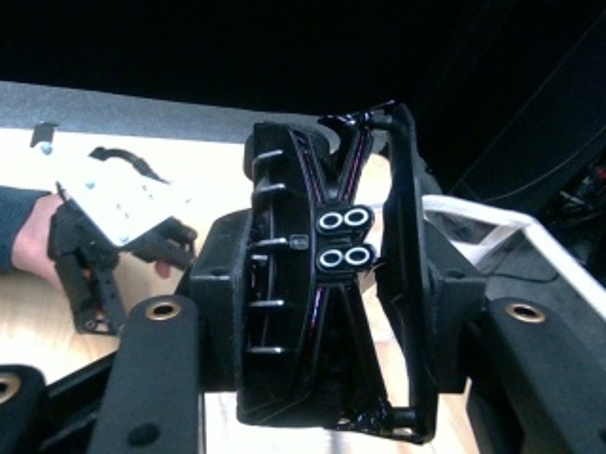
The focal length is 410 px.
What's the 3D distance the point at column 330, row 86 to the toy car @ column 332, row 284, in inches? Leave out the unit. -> 62
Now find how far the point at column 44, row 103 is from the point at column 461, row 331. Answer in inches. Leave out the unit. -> 66
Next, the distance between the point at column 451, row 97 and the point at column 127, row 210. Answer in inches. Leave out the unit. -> 61
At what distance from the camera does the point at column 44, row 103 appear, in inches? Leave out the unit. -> 54
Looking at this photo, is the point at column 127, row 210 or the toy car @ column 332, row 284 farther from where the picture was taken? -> point at column 127, row 210
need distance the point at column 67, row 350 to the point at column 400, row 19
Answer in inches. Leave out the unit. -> 55
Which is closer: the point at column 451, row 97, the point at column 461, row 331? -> point at column 461, row 331
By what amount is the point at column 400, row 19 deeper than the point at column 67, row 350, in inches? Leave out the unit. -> 41
